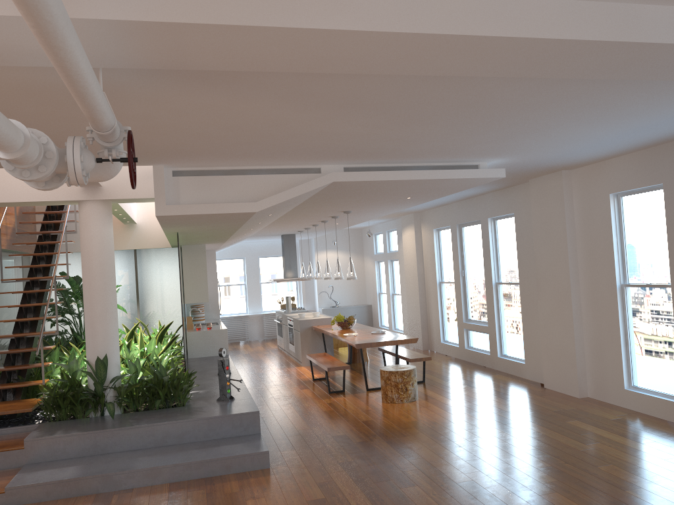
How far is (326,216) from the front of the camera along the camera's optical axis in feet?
29.3

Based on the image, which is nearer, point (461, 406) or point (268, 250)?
point (461, 406)

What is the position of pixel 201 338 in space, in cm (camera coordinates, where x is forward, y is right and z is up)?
(980, -227, -145)

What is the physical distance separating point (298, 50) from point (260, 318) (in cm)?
1308

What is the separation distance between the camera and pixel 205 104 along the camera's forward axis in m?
3.37

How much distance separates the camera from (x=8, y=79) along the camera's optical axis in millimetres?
2776

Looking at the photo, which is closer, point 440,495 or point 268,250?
point 440,495

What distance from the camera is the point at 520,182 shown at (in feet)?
25.7

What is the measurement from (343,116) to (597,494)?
3175 millimetres

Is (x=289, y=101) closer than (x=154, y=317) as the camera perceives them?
Yes

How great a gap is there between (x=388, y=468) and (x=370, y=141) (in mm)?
2728

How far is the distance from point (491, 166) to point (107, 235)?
13.6 ft

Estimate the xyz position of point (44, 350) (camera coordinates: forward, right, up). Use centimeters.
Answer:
(801, -402, -135)

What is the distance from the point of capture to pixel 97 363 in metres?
5.78

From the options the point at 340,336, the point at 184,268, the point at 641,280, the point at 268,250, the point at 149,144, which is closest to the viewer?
the point at 149,144

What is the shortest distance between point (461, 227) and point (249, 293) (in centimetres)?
692

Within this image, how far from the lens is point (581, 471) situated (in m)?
4.56

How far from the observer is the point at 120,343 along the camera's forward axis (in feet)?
26.0

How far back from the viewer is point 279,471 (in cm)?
501

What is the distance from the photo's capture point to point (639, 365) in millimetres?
6196

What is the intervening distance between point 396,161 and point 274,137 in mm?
1694

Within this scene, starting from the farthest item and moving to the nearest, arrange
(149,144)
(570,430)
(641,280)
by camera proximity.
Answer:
(641,280)
(570,430)
(149,144)

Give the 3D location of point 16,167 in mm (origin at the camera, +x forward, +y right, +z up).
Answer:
(2290, -1259, 334)
